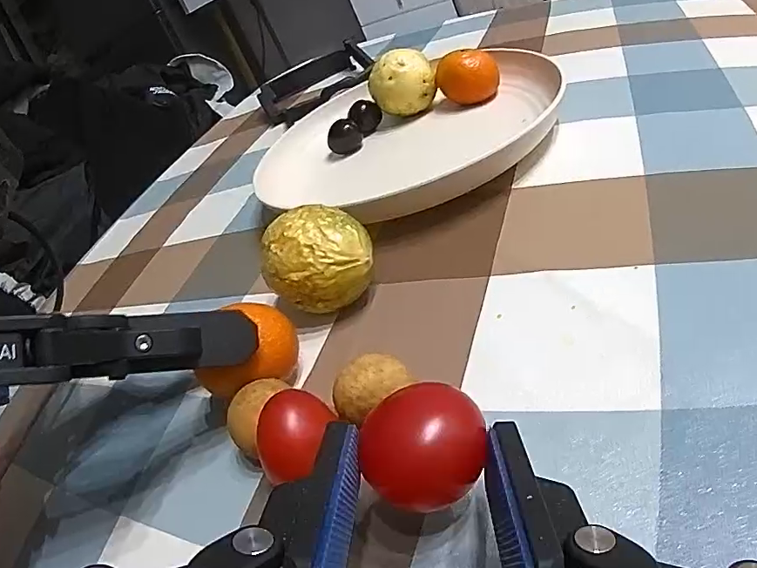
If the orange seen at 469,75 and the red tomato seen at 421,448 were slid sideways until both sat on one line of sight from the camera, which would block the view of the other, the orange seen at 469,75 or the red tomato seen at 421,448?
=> The red tomato.
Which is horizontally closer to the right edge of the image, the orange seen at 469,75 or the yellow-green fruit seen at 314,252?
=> The orange.
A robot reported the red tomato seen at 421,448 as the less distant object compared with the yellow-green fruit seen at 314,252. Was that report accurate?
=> Yes.
